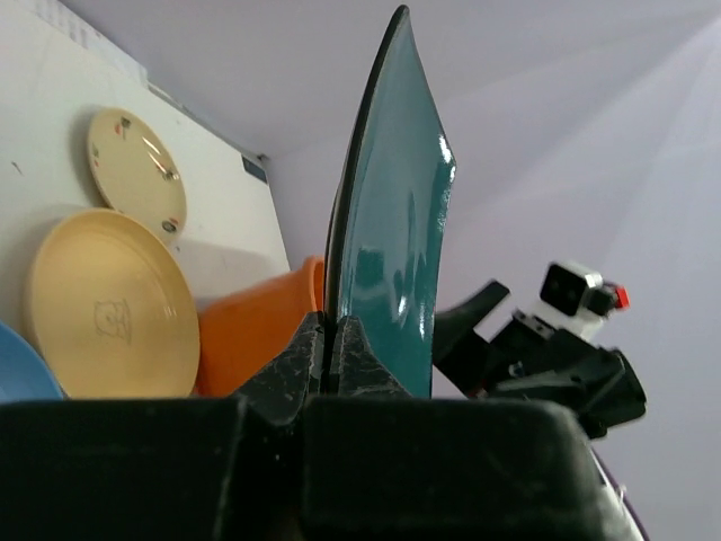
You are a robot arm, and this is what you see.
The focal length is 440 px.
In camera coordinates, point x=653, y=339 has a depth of 32.4 inches.
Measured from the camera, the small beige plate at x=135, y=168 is 19.6 inches away.
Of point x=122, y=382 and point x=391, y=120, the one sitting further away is point x=122, y=382.
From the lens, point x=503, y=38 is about 29.9 inches away.
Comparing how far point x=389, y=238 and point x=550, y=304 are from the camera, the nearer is point x=389, y=238.
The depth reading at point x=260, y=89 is 28.7 inches.
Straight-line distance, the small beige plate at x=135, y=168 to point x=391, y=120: 16.8 inches.
